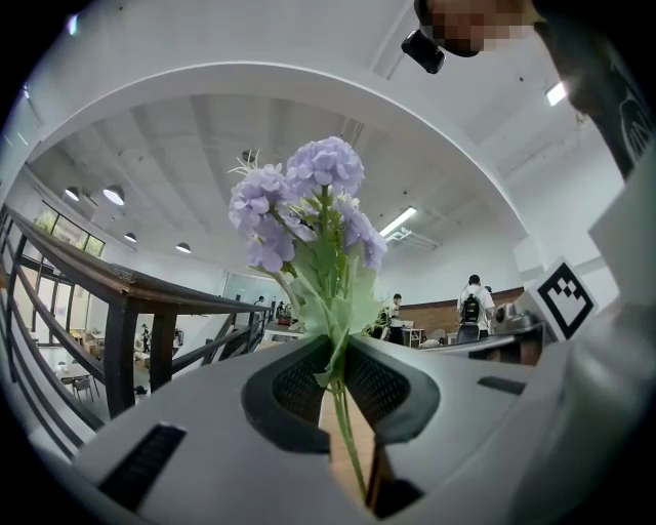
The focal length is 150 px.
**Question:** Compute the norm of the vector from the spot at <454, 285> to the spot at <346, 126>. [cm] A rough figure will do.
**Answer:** About 383 cm, straight-line.

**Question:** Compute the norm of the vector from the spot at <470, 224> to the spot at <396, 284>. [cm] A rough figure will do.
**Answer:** About 278 cm, straight-line.

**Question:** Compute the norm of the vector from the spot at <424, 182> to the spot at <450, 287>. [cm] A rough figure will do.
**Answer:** About 245 cm, straight-line.

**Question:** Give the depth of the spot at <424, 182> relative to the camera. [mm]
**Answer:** Depth: 2490 mm.

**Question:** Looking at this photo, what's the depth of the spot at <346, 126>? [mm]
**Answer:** Approximately 1770 mm.

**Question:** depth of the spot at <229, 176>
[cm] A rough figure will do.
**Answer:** Depth: 282 cm.

